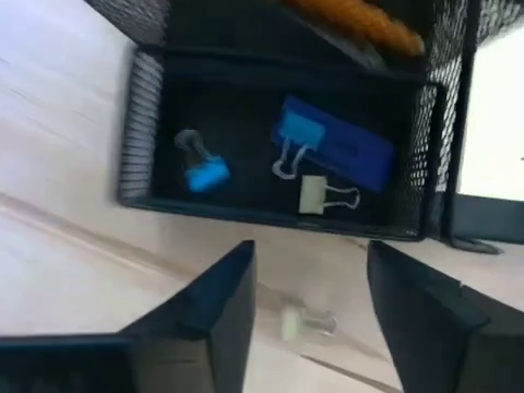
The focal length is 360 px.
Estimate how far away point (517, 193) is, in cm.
15.7
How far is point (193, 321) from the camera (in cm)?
6.0
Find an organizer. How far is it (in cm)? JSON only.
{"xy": [277, 142], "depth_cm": 15.1}
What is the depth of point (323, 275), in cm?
16.1
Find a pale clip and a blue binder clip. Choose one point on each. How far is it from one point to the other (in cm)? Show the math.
Pale clip: at (323, 197), depth ≈ 15.4 cm
Blue binder clip: at (305, 131), depth ≈ 14.8 cm
Offset across the image ≈ 2.8 cm
Depth offset = 15.4 − 14.8 = 0.6 cm
Straight-line distance = √(offset across the image² + depth offset²) = √(2.8² + 0.6²) = 2.9 cm
